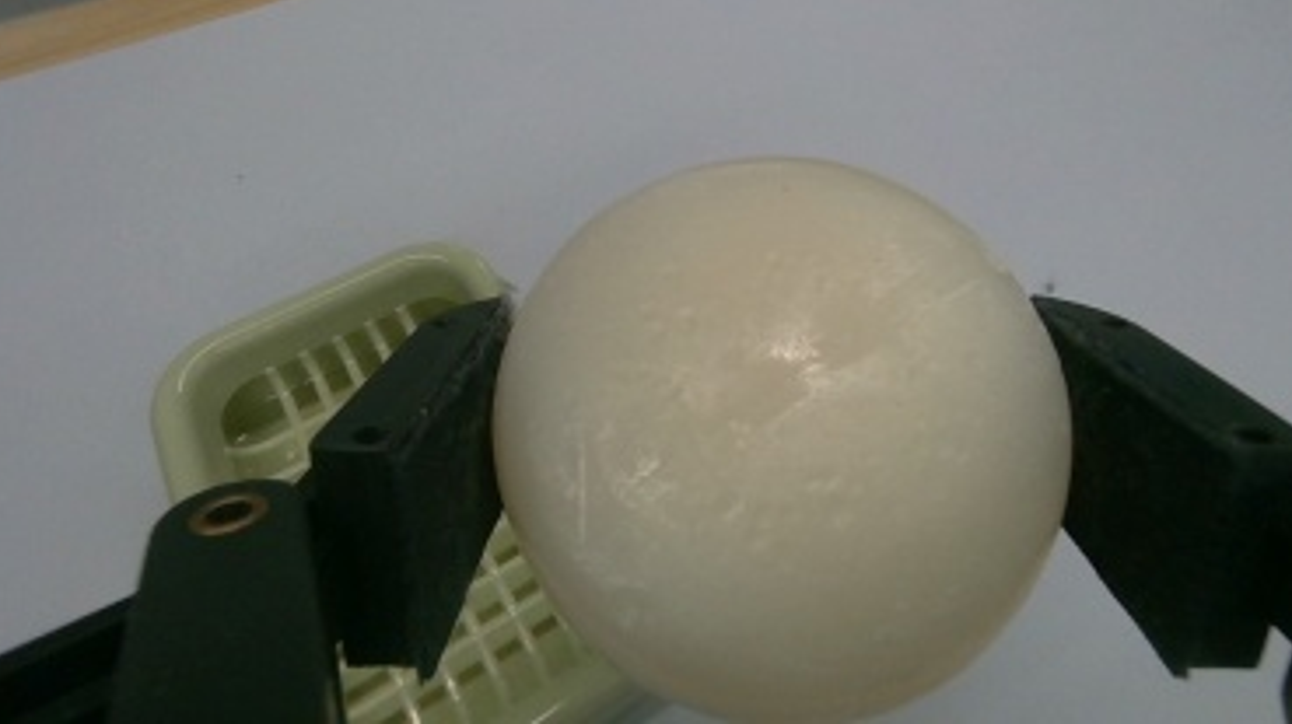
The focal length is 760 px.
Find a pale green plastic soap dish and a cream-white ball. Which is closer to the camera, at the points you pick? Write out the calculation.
Pale green plastic soap dish: at (250, 389), depth ≈ 18.9 cm
Cream-white ball: at (782, 400), depth ≈ 7.2 cm
Compare the depths: 7.2 < 18.9
Answer: cream-white ball
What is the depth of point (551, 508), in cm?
7.3
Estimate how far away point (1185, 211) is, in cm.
25.8
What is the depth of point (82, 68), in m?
0.28
